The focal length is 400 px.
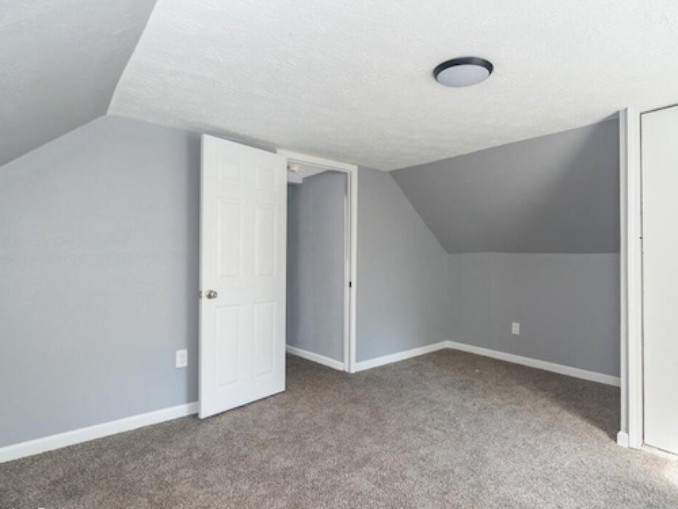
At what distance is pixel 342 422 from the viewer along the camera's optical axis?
277 centimetres

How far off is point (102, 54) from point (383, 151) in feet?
7.19

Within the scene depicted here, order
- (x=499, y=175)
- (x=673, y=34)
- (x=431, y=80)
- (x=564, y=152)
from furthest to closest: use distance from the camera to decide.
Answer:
(x=499, y=175) → (x=564, y=152) → (x=431, y=80) → (x=673, y=34)

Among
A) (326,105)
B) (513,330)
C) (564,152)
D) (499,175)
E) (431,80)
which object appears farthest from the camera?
(513,330)

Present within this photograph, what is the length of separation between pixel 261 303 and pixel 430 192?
6.97ft

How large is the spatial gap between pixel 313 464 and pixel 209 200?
6.13 ft

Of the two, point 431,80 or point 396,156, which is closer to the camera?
point 431,80

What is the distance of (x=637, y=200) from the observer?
2.29 meters

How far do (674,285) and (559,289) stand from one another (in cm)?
174

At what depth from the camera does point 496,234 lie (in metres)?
4.11

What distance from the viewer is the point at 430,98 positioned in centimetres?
224

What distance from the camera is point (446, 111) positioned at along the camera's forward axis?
2446mm

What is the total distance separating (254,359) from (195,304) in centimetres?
63

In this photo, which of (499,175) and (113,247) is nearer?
(113,247)

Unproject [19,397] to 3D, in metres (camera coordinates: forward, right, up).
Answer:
(2.41, -1.82, -0.82)

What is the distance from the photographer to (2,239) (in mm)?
2368

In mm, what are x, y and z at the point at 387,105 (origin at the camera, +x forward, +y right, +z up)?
(2378, 298, 906)

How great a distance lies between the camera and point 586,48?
165cm

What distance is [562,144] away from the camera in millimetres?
2874

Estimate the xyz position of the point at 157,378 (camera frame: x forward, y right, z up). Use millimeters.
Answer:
(2873, -1255, -863)

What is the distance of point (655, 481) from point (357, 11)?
2.66 metres

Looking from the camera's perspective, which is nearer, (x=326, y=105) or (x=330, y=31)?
(x=330, y=31)

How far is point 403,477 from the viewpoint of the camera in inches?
82.0
